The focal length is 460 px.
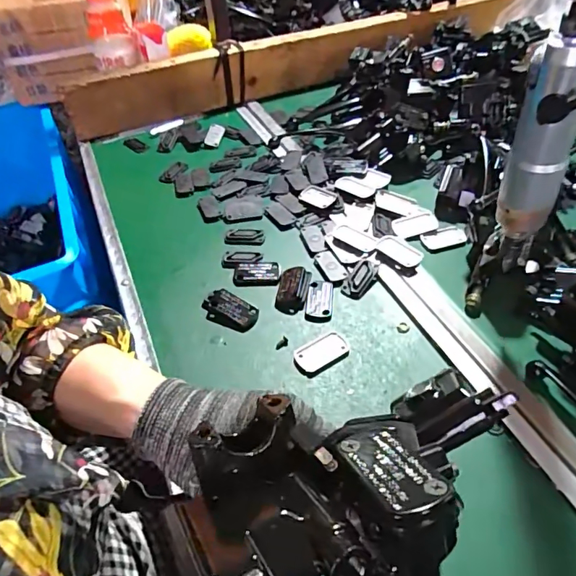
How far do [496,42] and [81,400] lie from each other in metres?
0.832

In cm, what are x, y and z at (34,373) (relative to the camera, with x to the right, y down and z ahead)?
(-15.7, 5.3, 28.5)

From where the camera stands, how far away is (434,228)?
1.815 ft

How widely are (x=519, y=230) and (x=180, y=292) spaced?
1.115ft

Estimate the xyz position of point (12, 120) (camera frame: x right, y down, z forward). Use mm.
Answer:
(-523, -318, 876)

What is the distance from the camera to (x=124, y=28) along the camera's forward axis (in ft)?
2.381

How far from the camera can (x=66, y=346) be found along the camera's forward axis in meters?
0.297

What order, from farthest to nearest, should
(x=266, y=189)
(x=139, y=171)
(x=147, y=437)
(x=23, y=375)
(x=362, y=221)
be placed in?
(x=139, y=171)
(x=266, y=189)
(x=362, y=221)
(x=23, y=375)
(x=147, y=437)

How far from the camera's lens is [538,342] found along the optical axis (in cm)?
44.3

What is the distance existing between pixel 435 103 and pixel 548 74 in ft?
1.338

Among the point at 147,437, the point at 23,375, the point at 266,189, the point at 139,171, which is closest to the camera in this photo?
the point at 147,437

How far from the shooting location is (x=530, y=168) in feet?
1.091

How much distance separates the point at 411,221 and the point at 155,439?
411 mm

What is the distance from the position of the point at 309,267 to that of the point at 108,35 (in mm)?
506

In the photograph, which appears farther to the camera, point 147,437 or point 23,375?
point 23,375

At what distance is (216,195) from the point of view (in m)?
0.625

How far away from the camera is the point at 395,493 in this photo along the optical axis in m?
0.166

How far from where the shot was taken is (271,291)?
1.624ft

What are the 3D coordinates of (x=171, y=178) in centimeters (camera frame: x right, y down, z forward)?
(-16.6, -15.7, 66.0)

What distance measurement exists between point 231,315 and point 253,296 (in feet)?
0.119

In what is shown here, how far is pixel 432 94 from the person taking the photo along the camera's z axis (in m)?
0.665

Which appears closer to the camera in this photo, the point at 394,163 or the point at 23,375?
the point at 23,375

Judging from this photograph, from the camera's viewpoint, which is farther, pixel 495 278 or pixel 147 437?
pixel 495 278
